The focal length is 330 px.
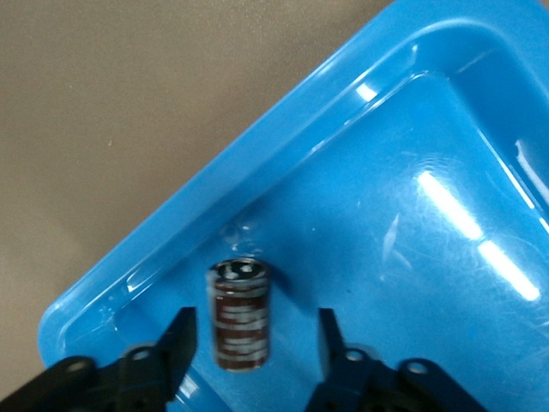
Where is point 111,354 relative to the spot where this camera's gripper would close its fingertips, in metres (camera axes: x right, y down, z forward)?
(-0.083, 0.019, 0.020)

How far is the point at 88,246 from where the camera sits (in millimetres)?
185

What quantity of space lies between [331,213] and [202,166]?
0.066 m

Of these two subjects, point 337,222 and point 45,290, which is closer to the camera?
point 337,222

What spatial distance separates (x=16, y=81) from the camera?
0.545 feet

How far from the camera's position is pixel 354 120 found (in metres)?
0.142

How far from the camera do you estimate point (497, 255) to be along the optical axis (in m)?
0.148

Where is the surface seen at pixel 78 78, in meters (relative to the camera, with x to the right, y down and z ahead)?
(-0.097, -0.064, 0.160)

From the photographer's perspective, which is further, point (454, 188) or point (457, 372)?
point (457, 372)

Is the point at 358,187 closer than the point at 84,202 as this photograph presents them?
Yes

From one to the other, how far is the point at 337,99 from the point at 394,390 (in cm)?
9.7

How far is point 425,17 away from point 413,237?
89 mm

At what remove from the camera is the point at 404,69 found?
0.422 ft

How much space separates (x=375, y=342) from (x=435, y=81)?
0.126 m

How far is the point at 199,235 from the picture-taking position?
0.163 metres

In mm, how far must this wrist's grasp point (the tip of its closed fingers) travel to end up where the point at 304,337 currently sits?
28

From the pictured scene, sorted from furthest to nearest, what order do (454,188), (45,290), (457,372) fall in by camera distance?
(45,290) → (457,372) → (454,188)

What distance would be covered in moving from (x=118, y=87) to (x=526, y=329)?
22.4 cm

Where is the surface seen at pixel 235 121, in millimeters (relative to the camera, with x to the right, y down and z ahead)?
(-19, -41, 153)

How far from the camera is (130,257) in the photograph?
144 mm

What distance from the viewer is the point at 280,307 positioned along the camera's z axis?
173 mm

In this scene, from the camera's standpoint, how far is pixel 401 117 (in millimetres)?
139

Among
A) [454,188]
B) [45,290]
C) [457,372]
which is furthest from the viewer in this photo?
[45,290]

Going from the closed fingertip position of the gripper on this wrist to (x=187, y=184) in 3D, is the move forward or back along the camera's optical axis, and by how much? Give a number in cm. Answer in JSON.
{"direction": "back", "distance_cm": 3.3}

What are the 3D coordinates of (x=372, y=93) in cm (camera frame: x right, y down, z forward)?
(3.8, -4.6, 13.1)

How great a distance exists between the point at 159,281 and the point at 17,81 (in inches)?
4.89

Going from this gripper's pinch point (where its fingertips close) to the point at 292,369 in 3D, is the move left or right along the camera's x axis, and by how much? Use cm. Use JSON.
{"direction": "right", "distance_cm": 1.9}
